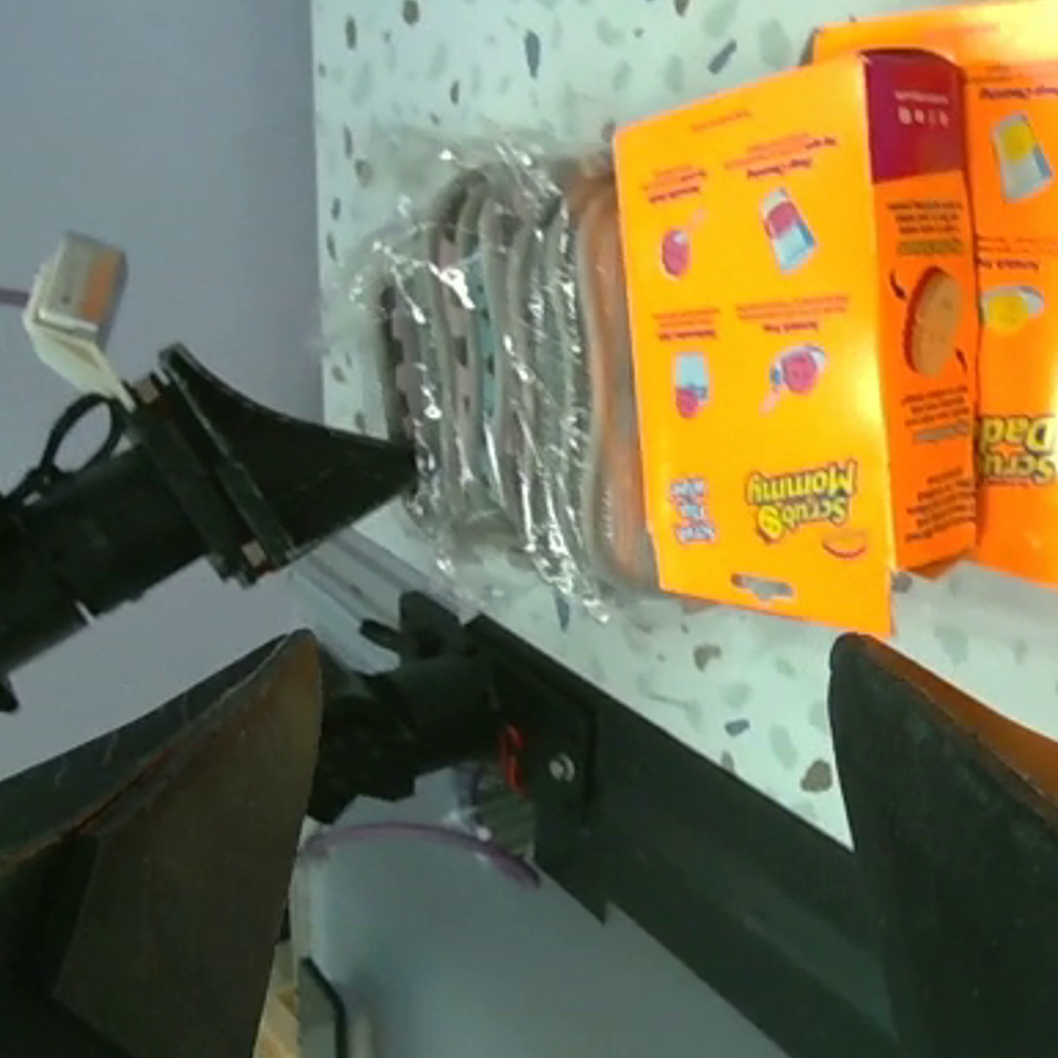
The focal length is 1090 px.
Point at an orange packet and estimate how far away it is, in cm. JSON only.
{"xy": [795, 204], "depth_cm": 28.8}
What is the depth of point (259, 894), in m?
0.119
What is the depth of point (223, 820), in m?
0.107
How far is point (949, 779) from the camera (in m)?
0.099
